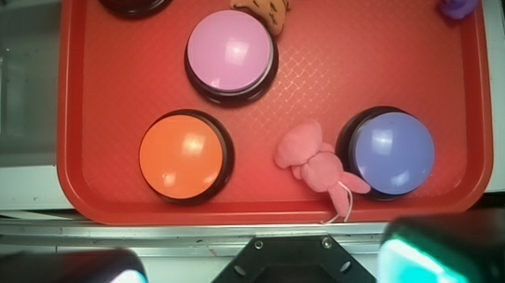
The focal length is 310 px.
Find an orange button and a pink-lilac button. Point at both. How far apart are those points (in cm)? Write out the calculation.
Orange button: pixel (183, 156), depth ≈ 25.3 cm
Pink-lilac button: pixel (230, 51), depth ≈ 26.2 cm
Offset in the image plane ≈ 9.8 cm
Depth offset = 26.2 - 25.3 = 0.9 cm
Distance = sqrt(offset in the image plane^2 + depth offset^2) = sqrt(9.8^2 + 0.9^2) = 9.8 cm
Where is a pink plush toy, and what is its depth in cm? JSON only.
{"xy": [316, 164], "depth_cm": 26.8}
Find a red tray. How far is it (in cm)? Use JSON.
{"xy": [395, 12], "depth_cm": 30.1}
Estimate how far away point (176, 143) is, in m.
0.253
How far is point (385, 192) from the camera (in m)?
0.261
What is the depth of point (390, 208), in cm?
27.9
